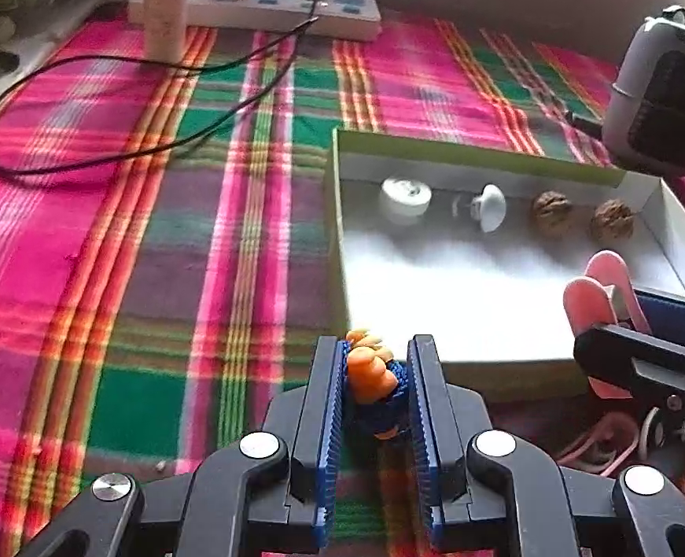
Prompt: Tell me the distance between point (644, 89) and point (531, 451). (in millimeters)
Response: It comes to 363 mm.

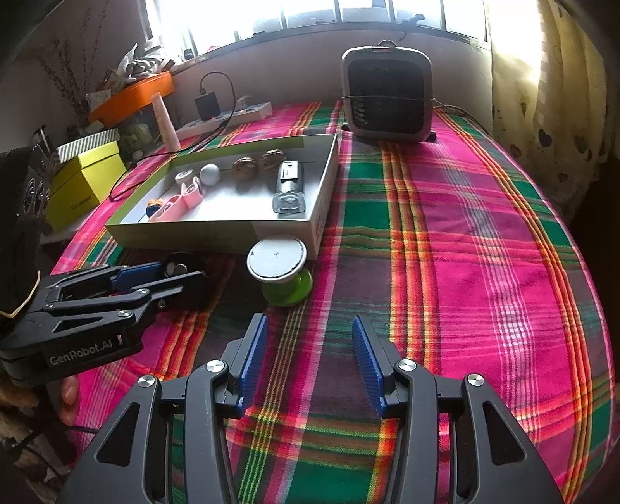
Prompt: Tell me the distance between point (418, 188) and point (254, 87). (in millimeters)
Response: It comes to 570 mm.

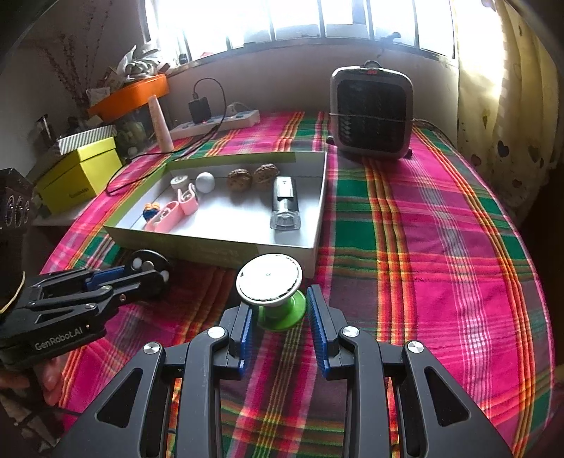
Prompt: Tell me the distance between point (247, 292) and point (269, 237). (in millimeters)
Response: It comes to 100 mm.

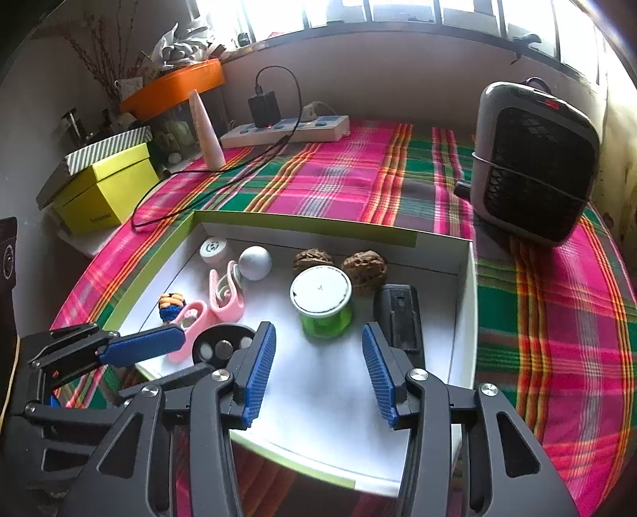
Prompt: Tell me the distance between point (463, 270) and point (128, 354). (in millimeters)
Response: It comes to 217 mm.

